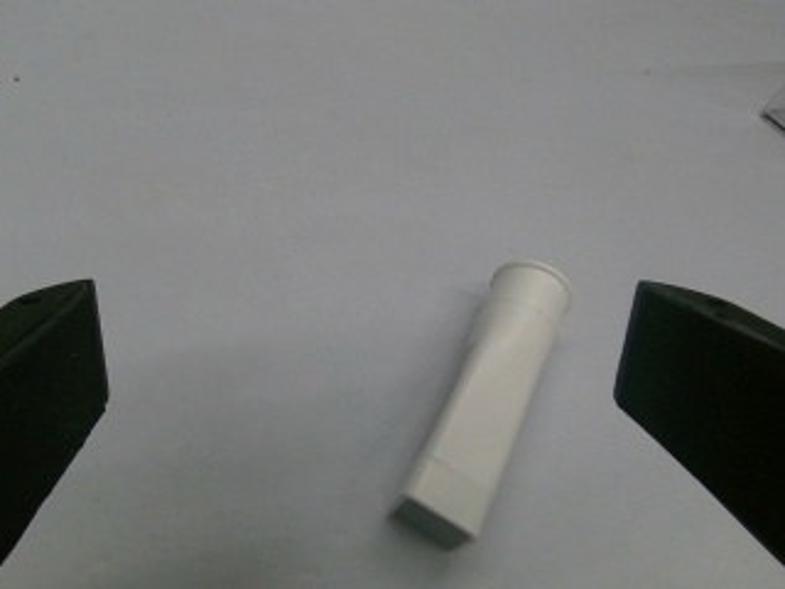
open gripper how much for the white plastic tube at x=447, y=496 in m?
0.02 metres
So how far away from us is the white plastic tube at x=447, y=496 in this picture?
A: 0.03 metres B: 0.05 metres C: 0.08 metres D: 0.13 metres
D: 0.13 metres
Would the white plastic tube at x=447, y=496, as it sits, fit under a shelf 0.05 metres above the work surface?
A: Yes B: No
A: Yes
